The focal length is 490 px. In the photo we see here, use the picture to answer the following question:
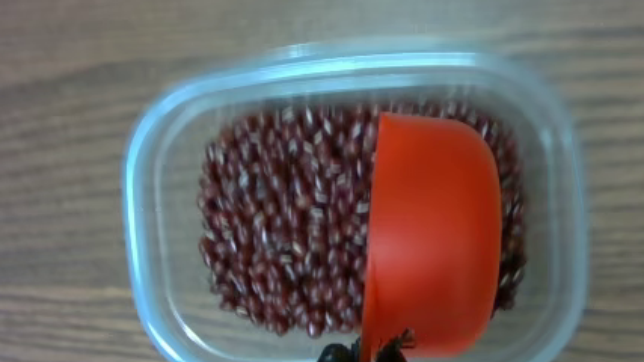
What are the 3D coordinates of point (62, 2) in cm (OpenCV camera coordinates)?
(-13.2, -9.2, 26.8)

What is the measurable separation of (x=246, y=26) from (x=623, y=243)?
0.205 m

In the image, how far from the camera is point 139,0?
25.8cm

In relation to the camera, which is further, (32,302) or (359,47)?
(32,302)

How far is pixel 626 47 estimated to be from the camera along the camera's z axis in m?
0.204

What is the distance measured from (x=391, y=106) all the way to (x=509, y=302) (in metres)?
0.088

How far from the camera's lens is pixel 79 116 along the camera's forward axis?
26.9cm

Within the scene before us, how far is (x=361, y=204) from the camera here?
0.624 feet

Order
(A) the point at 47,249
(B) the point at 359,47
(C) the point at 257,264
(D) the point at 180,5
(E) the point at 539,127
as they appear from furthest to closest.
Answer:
(A) the point at 47,249
(D) the point at 180,5
(B) the point at 359,47
(C) the point at 257,264
(E) the point at 539,127

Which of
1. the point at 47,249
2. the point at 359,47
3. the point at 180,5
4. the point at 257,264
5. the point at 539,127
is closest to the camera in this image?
the point at 539,127

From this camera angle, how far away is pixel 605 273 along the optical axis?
210mm

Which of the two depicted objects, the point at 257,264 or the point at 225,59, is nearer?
the point at 257,264

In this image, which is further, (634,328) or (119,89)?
(119,89)

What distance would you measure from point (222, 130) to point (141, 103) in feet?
0.264

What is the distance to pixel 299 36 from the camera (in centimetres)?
23.9

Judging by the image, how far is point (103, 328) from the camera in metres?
0.273

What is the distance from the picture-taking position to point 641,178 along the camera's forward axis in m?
0.204

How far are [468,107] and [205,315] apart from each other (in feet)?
0.443

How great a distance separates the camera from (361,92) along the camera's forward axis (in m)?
0.193

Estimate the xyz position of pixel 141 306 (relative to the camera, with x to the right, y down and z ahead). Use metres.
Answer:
(-0.065, 0.046, 0.183)

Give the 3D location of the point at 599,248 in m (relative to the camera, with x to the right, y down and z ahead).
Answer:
(0.127, 0.031, 0.210)

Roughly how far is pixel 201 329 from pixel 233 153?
73 millimetres
